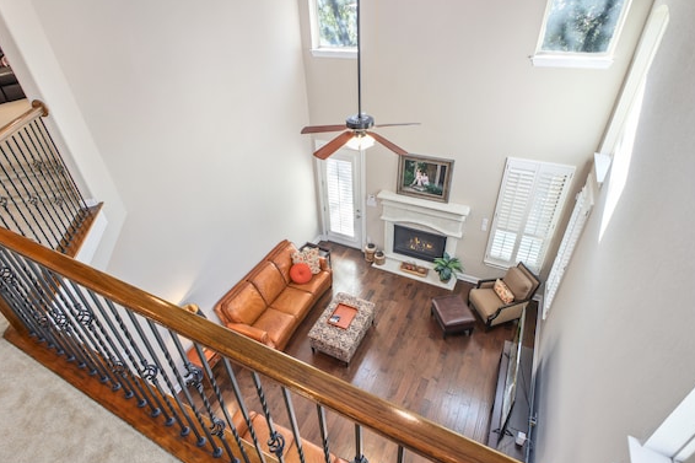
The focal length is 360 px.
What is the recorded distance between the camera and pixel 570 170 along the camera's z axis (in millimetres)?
5105

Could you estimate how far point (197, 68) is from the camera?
437cm

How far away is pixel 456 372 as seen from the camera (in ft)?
17.3

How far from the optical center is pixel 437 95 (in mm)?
5451

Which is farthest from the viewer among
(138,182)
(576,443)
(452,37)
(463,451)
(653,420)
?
(452,37)

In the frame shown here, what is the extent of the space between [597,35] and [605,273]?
11.1 feet

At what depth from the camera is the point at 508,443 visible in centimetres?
401

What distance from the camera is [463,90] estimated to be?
5.25m

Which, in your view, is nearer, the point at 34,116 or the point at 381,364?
the point at 34,116

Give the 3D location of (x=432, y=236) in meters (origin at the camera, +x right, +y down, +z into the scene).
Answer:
(1.57, 0.09, 6.74)

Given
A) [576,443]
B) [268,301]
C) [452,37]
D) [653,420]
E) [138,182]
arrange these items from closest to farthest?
[653,420] → [576,443] → [138,182] → [452,37] → [268,301]

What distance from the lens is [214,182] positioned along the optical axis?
4960 mm

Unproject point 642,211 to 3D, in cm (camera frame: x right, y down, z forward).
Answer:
(177, -12, 222)

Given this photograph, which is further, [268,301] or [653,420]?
[268,301]

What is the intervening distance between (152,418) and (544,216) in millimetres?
5645

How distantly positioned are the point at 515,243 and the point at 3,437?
6.27m

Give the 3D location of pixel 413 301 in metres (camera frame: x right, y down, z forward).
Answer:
(1.16, 1.24, 6.49)

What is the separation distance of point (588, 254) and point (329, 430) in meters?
3.51

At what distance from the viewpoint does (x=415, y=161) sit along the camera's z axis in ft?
20.2

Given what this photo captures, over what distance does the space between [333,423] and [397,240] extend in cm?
358

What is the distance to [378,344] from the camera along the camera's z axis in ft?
18.8

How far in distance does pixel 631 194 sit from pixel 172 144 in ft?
14.6

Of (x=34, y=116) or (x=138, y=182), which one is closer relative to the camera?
(x=34, y=116)
